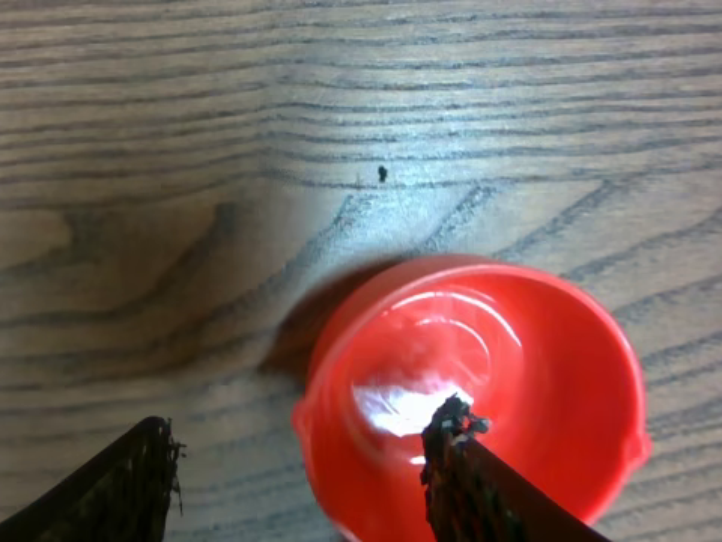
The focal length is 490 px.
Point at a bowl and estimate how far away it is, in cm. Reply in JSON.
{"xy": [467, 325], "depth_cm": 11.3}
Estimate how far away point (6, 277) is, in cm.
11.5
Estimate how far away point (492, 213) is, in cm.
11.9
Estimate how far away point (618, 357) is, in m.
0.09
